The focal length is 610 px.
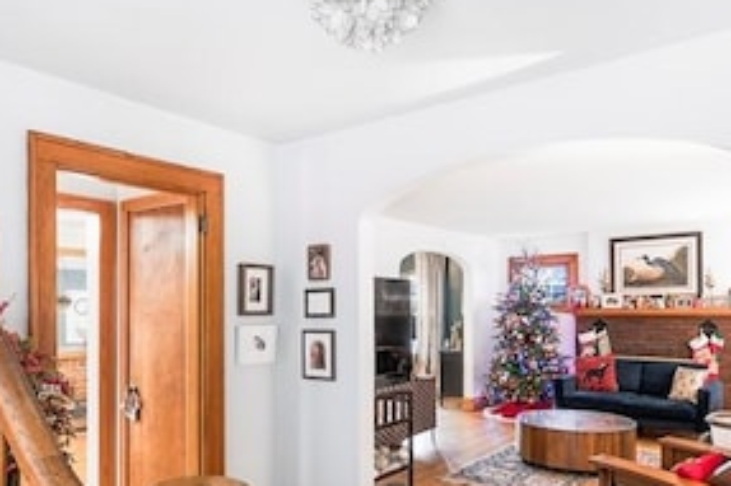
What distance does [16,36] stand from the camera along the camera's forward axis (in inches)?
91.5

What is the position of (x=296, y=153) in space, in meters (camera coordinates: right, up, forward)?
(-0.42, 0.50, 3.67)

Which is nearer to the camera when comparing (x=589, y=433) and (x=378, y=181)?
(x=378, y=181)

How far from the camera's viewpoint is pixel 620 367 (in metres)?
7.23

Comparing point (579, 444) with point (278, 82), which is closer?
point (278, 82)

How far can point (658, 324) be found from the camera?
7410 millimetres

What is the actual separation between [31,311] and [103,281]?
1.37 metres

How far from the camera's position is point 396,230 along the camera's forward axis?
290 inches

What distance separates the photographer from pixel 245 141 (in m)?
3.55

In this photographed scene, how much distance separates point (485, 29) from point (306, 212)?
1.63m

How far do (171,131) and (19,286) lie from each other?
3.67 ft

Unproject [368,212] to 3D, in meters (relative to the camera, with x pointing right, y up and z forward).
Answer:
(0.01, 0.14, 3.36)

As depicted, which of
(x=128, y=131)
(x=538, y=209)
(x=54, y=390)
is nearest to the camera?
(x=54, y=390)

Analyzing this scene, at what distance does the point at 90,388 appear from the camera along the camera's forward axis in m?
3.78

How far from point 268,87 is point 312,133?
727mm

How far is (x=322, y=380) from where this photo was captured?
3389 mm

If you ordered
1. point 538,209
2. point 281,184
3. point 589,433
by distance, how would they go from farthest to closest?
1. point 538,209
2. point 589,433
3. point 281,184

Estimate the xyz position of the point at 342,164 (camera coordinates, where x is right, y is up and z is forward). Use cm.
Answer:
(-14, 42, 346)

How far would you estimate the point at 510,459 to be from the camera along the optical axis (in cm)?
544

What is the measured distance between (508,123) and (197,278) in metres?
1.74

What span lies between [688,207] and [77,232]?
21.6ft

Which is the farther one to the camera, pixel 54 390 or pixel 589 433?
pixel 589 433

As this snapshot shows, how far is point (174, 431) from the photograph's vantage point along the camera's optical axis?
3170mm
